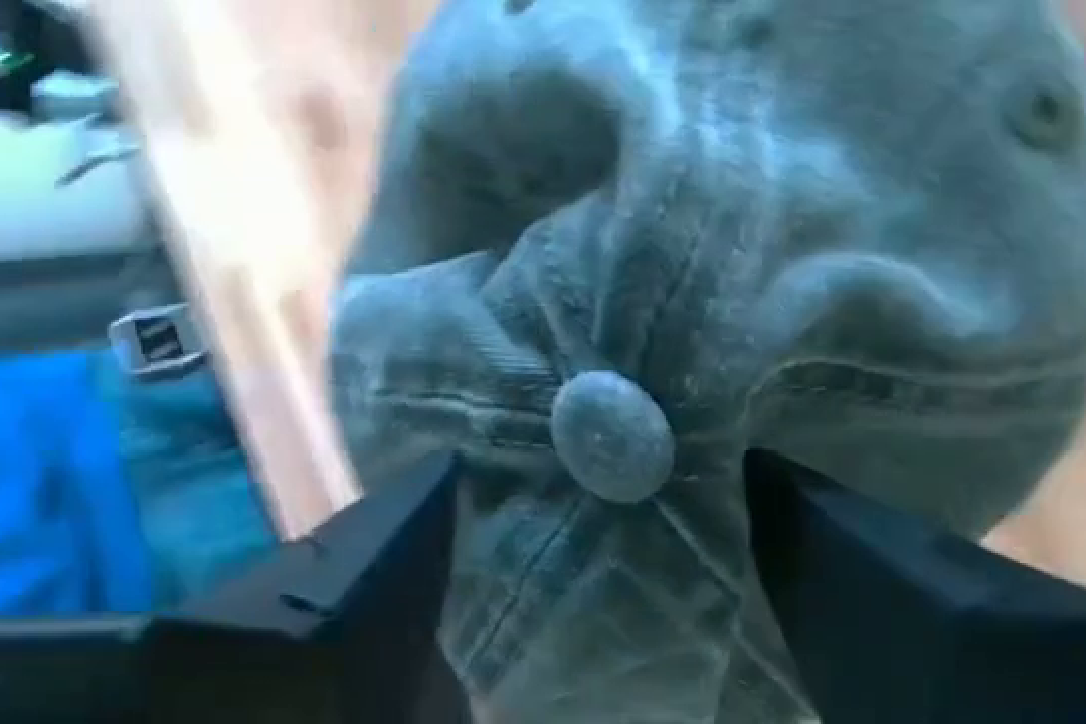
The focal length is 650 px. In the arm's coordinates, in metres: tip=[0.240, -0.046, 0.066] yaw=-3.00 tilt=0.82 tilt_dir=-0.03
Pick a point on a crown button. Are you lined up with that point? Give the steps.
Crown button: pixel (612, 435)
Spot straight below the gripper: (611, 473)
Offset right in the picture ≈ 0.010 m
Offset up in the picture ≈ 0.012 m
Picture right, in the arm's axes = (cos(yaw), sin(yaw)) = (cos(-3.00), sin(-3.00)) = (-0.990, -0.141)
Picture up, in the arm's axes = (-sin(yaw), cos(yaw)) = (0.141, -0.990)
Move = offset right · picture right + offset up · picture up = 0.010 · (-0.990, -0.141) + 0.012 · (0.141, -0.990) = (-0.008, -0.013) m
New position = tip + move = (0.240, -0.046) + (-0.008, -0.013) = (0.232, -0.059) m
Distance to move = √((-0.008)² + (-0.013)²) = 0.015 m
Lined up (within 0.02 m)? 0.015 < 0.02, so yes
